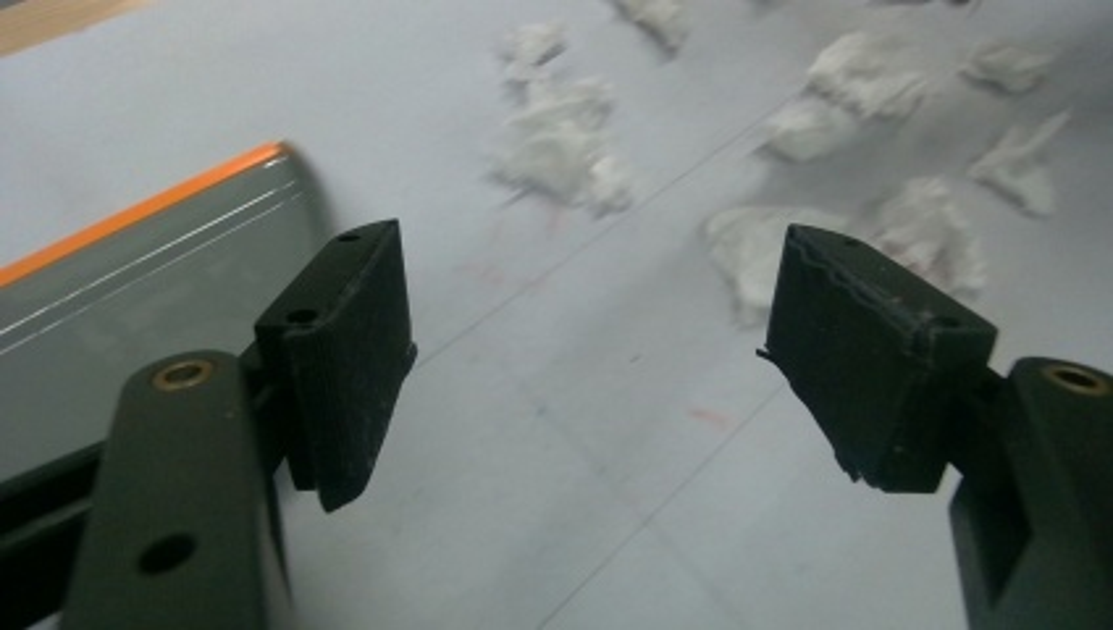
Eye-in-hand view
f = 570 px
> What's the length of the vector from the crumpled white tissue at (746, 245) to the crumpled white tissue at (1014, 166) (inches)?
That's roughly 5 inches.
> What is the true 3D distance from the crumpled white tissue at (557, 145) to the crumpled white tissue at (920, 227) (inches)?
About 6 inches.
